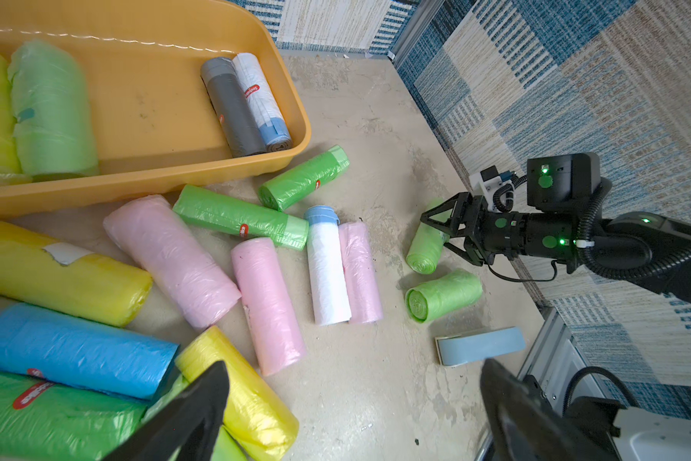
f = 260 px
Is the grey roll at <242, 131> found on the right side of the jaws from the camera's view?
no

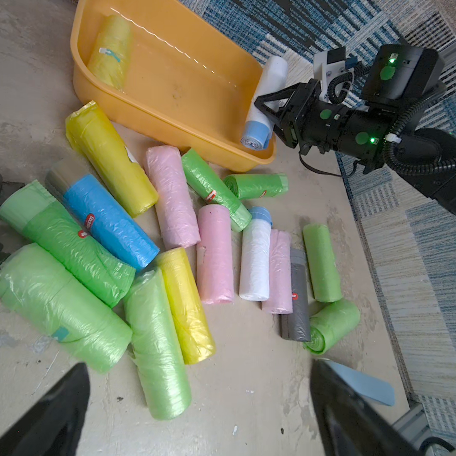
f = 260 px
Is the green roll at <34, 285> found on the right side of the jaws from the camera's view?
no

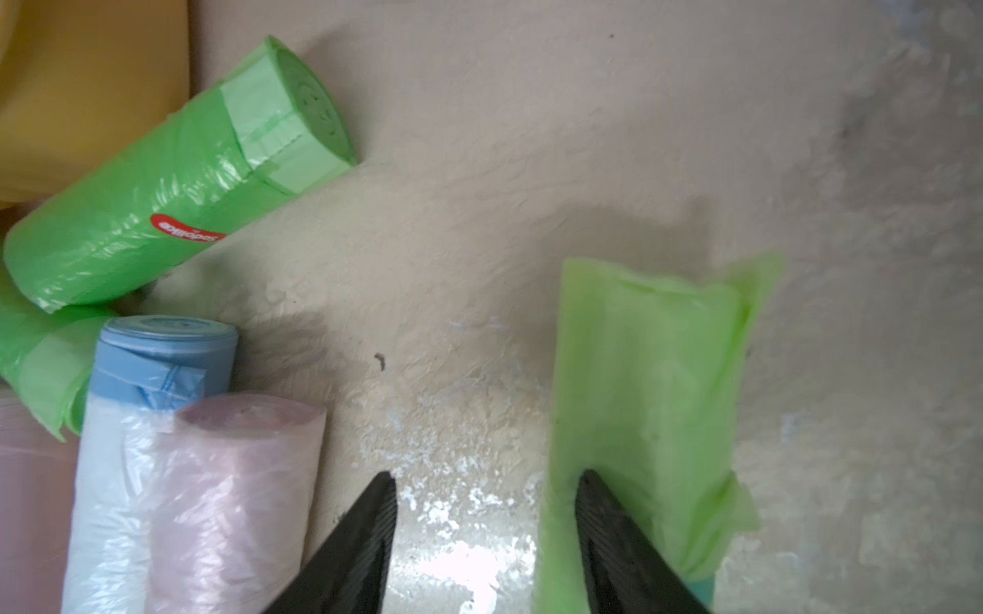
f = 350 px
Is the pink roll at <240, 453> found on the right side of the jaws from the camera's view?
no

